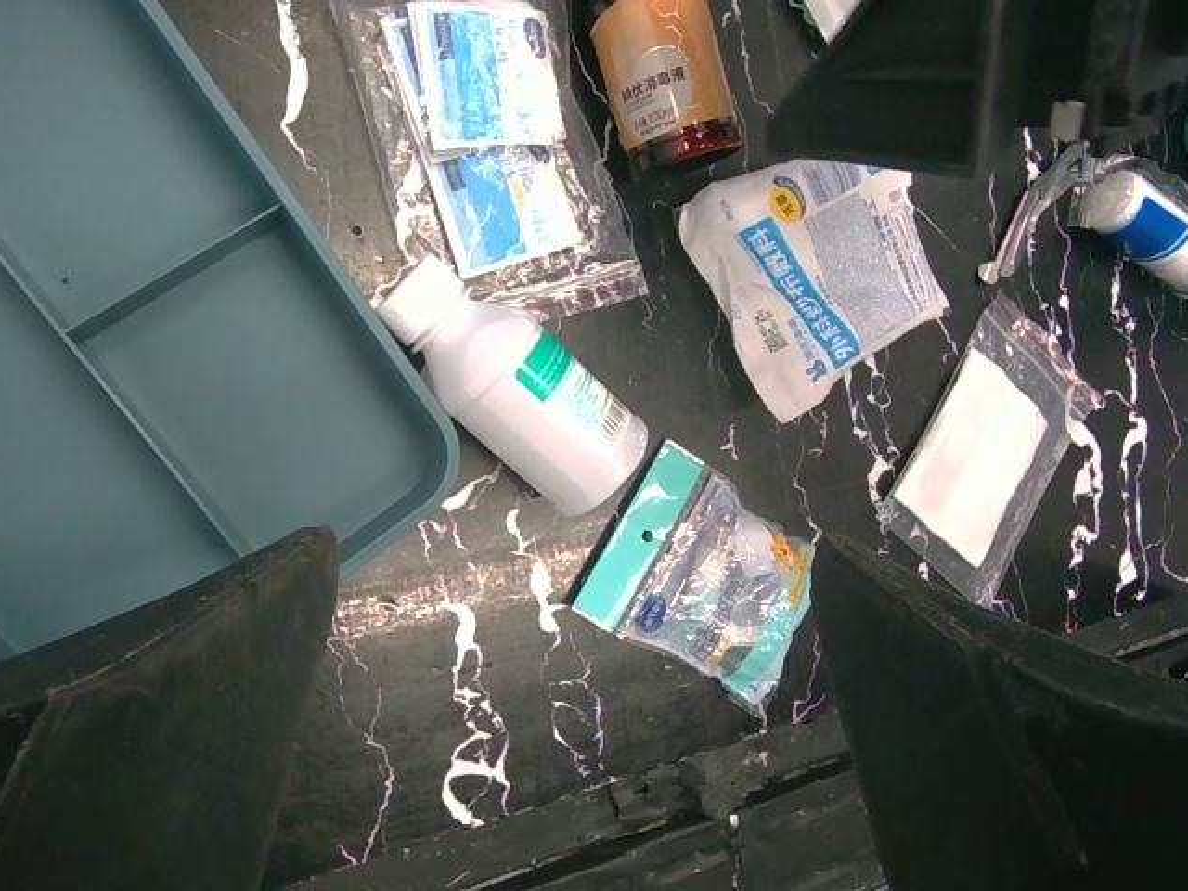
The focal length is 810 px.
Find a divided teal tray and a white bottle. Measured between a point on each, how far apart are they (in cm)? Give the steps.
Divided teal tray: at (119, 394), depth: about 25.8 cm
White bottle: at (518, 390), depth: about 26.3 cm
Gap in the image plane: about 12.9 cm
Depth gap = 26.3 - 25.8 = 0.5 cm
Straight-line distance = sqrt(gap in the image plane^2 + depth gap^2) = sqrt(12.9^2 + 0.5^2) = 12.9 cm
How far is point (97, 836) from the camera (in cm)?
7.7
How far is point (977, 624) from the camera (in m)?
0.096
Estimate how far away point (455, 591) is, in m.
0.303
